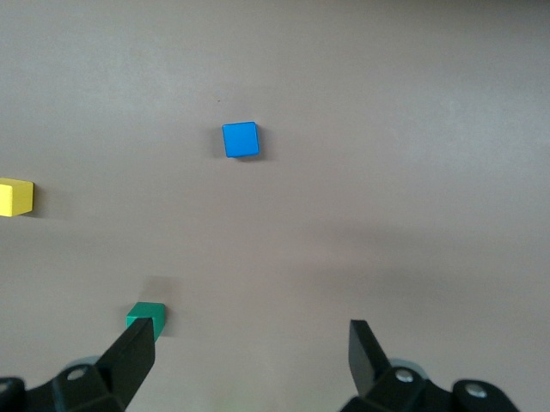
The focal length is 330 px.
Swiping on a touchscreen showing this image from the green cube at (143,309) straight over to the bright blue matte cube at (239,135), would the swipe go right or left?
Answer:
right
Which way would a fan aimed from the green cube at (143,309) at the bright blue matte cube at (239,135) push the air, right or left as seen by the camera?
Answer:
right
